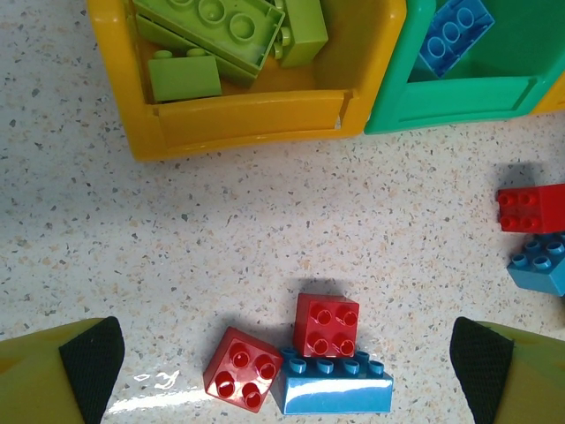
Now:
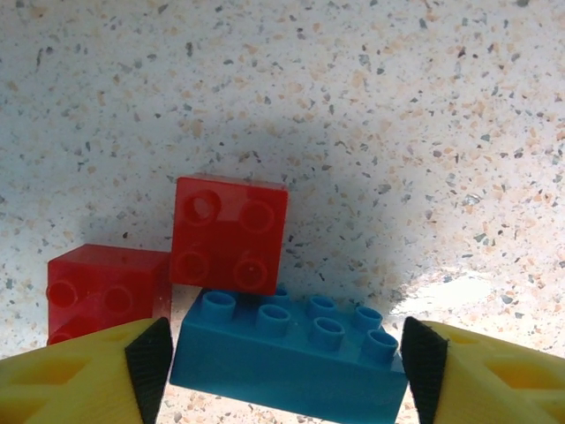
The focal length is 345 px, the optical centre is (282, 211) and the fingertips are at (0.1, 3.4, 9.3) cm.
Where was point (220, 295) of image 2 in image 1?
[325, 360]
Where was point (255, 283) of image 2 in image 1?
[350, 352]
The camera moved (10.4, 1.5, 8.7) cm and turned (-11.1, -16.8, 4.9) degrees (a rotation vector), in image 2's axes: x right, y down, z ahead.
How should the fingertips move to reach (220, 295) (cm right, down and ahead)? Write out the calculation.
In image 1: (325, 360)
Lens distortion: small
Corrected for the turn = (325, 360) rotated by (11.1, 16.8, -4.9) degrees = (439, 286)
Shift in x = 439 − 220 = 219 px
Pixels from centre = 439 − 282 = 157 px
Depth = (focal length × move right − pixels from centre × move ahead) ÷ shift = (345 × 10.4 − 157 × 8.7) ÷ 219 = (3588 − 1365.9) ÷ 219 = 2222.1 ÷ 219 = 10.1 cm
Right of the camera = (x − centre x) × depth ÷ focal length = (220 − 282) × 10.1 ÷ 345 = -1.8 cm
Down from the camera = (y − centre y) × depth ÷ focal length = (295 − 211) × 10.1 ÷ 345 = 2.5 cm
Offset = (right, down, depth) − fingertips = (-1.8, 2.5, 10.1) − (0.1, 3.4, 9.3) = (-1.9, -0.9, 0.8) cm
Would closing now pinch that exact spot? maybe
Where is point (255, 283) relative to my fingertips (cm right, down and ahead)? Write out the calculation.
In image 1: (350, 352)
Lens distortion: small
Corrected for the turn = (350, 352) rotated by (11.1, 16.8, -4.9) degrees = (467, 279)
Shift in x = 467 − 255 = 212 px
Pixels from centre = 467 − 282 = 185 px
Depth = (focal length × move right − pixels from centre × move ahead) ÷ shift = (345 × 10.4 − 185 × 8.7) ÷ 212 = (3588 − 1609.5) ÷ 212 = 1978.5 ÷ 212 = 9.3 cm
Right of the camera = (x − centre x) × depth ÷ focal length = (255 − 282) × 9.3 ÷ 345 = -0.7 cm
Down from the camera = (y − centre y) × depth ÷ focal length = (283 − 211) × 9.3 ÷ 345 = 1.9 cm
Offset = (right, down, depth) − fingertips = (-0.7, 1.9, 9.3) − (0.1, 3.4, 9.3) = (-0.8, -1.5, 0.0) cm
Would closing now pinch that exact spot? maybe
